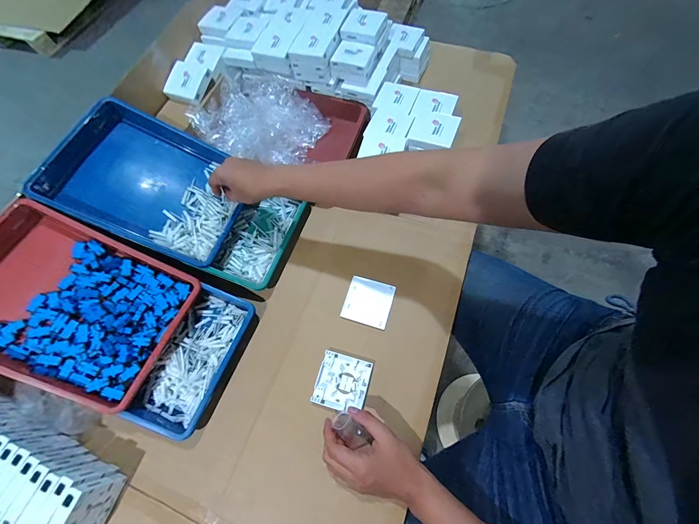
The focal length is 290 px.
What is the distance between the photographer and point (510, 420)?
435 millimetres

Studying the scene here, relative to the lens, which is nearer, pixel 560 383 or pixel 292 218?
pixel 560 383

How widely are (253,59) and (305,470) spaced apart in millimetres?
830

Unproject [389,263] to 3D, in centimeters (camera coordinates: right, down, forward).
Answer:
(8.1, 0.2, 59.3)

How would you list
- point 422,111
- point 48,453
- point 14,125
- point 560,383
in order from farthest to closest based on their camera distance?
point 14,125, point 422,111, point 48,453, point 560,383

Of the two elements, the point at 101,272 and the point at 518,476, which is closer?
the point at 518,476

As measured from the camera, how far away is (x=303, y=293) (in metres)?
0.60

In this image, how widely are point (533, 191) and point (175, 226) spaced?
585 mm

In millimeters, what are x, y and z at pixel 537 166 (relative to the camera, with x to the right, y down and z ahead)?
(180, -91, 282)

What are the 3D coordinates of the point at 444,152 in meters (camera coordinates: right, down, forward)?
(0.120, -0.137, 0.369)

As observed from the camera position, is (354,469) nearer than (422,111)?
Yes

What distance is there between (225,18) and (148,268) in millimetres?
621

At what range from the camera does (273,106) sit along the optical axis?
2.360 feet

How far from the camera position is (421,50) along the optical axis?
719 millimetres

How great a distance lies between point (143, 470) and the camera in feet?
1.59

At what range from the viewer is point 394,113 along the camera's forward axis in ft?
2.08

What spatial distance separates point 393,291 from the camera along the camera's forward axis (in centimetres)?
56.4

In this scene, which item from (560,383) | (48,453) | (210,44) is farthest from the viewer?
(210,44)

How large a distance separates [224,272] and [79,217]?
0.24m

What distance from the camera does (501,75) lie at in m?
0.83

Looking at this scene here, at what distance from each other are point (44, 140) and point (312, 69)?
7.708 ft

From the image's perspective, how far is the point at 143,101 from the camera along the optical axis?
2.150 feet

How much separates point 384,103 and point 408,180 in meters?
0.35
